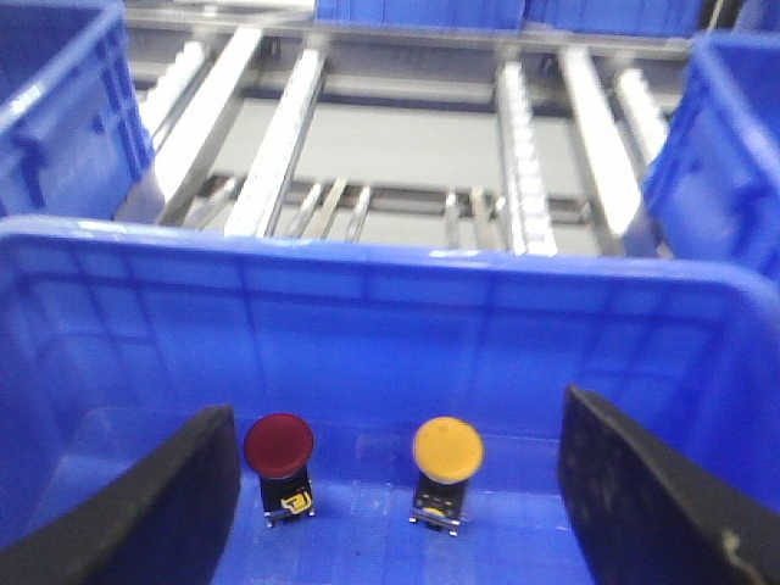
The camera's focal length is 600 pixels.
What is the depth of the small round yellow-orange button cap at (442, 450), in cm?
32.6
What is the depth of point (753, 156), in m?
0.411
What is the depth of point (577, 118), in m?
0.752
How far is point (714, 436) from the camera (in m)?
0.330
